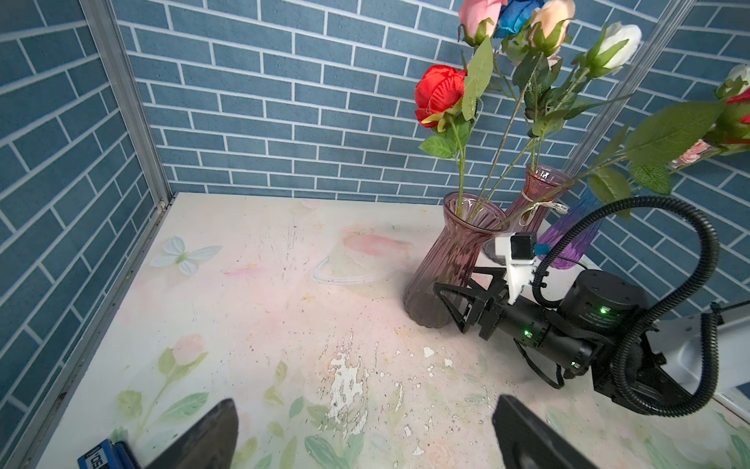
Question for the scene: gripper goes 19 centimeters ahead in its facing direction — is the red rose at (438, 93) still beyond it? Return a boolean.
True
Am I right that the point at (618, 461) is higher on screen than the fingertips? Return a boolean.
False.
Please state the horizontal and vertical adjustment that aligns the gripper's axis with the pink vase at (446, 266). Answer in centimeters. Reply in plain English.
To line the gripper up with the pink vase at (446, 266) in its own frame, it should move 13.0 centimeters to the right and 10.7 centimeters down.
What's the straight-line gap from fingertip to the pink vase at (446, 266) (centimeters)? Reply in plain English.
The pink vase at (446, 266) lies roughly 33.6 centimeters from the fingertips.
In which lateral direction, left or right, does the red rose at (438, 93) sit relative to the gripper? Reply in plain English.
Relative to my fingers, the red rose at (438, 93) is on my right.
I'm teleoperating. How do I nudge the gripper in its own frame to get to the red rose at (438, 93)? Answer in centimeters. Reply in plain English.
The fingertips will meet the red rose at (438, 93) after a gripper-frame move of 10.0 centimeters to the right, 11.1 centimeters up and 32.8 centimeters forward.
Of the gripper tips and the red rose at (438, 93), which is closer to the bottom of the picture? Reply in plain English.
The gripper tips are nearer the bottom of the picture than the red rose at (438, 93).
